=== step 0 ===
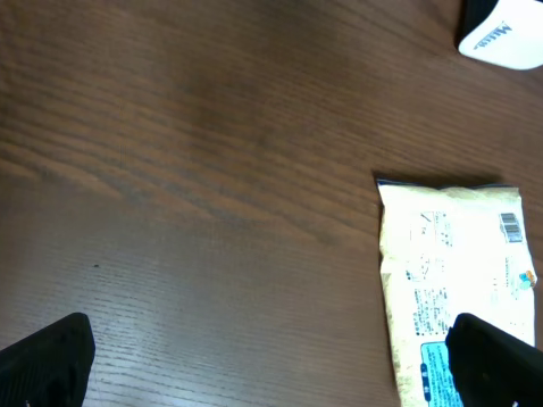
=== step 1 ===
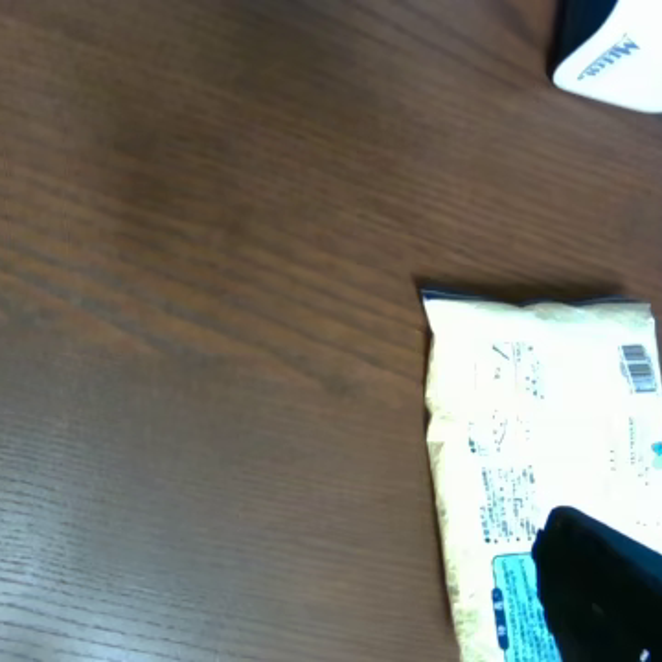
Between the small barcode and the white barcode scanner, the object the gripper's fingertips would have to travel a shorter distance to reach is the small barcode.
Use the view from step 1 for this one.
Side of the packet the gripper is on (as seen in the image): left
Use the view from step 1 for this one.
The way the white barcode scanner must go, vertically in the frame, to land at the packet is down.
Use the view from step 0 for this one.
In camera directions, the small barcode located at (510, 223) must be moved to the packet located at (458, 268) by 4 centimeters left, 4 centimeters down and 0 centimeters forward.
